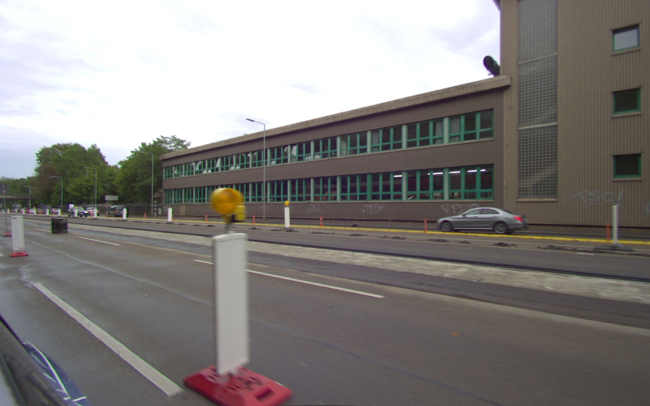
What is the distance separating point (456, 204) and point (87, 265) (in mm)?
23575

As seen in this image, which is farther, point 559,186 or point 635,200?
point 559,186

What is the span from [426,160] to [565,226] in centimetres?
1030

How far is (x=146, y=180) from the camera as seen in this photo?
61.0 meters

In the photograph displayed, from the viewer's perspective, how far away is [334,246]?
11690 mm

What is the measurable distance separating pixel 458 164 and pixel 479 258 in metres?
18.8

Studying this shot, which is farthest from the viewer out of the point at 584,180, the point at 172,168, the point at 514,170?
the point at 172,168

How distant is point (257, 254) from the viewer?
35.6ft

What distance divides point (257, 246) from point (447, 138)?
19.4 metres

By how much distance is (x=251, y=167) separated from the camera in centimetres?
4316

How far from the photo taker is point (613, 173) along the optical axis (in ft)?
64.8

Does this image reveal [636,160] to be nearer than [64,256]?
No

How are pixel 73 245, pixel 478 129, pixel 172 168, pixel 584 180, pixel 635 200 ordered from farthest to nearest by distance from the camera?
pixel 172 168
pixel 478 129
pixel 584 180
pixel 635 200
pixel 73 245

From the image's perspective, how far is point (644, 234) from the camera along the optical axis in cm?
1675

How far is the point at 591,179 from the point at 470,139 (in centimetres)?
1163

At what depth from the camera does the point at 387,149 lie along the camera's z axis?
120ft

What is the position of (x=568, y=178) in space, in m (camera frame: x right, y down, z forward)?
(15.55, -1.45, 21.17)

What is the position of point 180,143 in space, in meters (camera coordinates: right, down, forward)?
(-25.74, -10.43, 62.32)

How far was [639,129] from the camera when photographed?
19046 millimetres

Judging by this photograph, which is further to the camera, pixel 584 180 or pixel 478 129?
pixel 478 129

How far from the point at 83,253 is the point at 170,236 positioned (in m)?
6.70

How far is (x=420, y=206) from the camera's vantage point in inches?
1091

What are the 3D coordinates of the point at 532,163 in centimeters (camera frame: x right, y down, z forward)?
(1424, -251, 2266)
